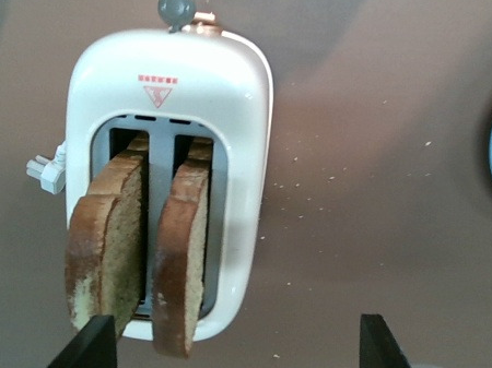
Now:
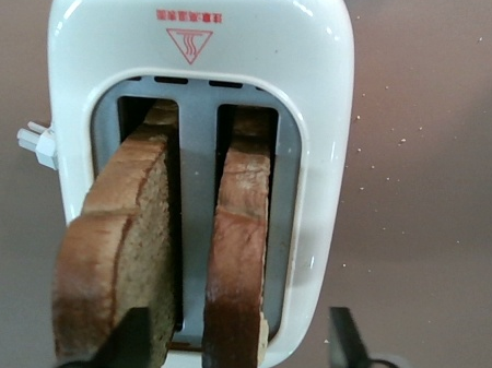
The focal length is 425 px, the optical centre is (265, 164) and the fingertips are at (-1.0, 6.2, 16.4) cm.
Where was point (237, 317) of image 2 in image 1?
[173, 255]
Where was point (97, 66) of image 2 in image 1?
[99, 107]
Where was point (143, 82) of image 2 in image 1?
[127, 119]
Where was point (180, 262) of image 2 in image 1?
[146, 250]
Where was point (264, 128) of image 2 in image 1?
[209, 154]
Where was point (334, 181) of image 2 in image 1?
[253, 189]
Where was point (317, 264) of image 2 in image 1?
[244, 251]
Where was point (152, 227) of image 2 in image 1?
[129, 214]
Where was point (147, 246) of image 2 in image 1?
[124, 224]
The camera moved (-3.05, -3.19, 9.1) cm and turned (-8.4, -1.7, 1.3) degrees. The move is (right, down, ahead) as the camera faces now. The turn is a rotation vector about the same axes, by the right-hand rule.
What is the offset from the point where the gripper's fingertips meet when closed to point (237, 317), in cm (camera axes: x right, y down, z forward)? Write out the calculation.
In image 1: (173, 255)
Lens distortion: small
With the camera's turn undone = (173, 255) rotated by (8.4, 1.7, -1.3) degrees = (189, 193)
Parallax in y = 193 - 317 = -124 px
Pixels from centre = 193 - 164 = 29 px
Depth = (focal length * move down - pixels from centre * move ahead) / parallax = (425 * (-3.19) - 29 * 9.1) / (-124) = (-1355.75 - 263.9) / (-124) = -1619.65 / (-124) = 13.1 cm
Right of the camera = (x - centre x) * depth / focal length = (237 - 265) * 13.1 / 425 = -0.9 cm
Down from the camera = (y - centre y) * depth / focal length = (317 - 164) * 13.1 / 425 = 4.7 cm
From the fingertips = (right, down, depth) - fingertips = (-0.9, 4.7, 13.1) - (-1.0, 6.2, 16.4) = (0.1, -1.5, -3.3) cm
Between the fingers? maybe
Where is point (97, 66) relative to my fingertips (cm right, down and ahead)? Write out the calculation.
In image 1: (99, 107)
Lens distortion: small
With the camera's turn undone = (99, 107) rotated by (8.4, 1.7, -1.3) degrees = (107, 47)
Parallax in y = 47 - 66 = -19 px
Pixels from centre = 47 - 164 = -117 px
Depth = (focal length * move down - pixels from centre * move ahead) / parallax = (425 * (-3.19) - (-117) * 9.1) / (-19) = (-1355.75 - (-1064.7)) / (-19) = -291.05 / (-19) = 15.3 cm
Right of the camera = (x - centre x) * depth / focal length = (97 - 265) * 15.3 / 425 = -6.0 cm
Down from the camera = (y - centre y) * depth / focal length = (66 - 164) * 15.3 / 425 = -3.5 cm
From the fingertips = (right, down, depth) - fingertips = (-6.0, -3.5, 15.3) - (-1.0, 6.2, 16.4) = (-5.0, -9.7, -1.1) cm
Between the fingers? no
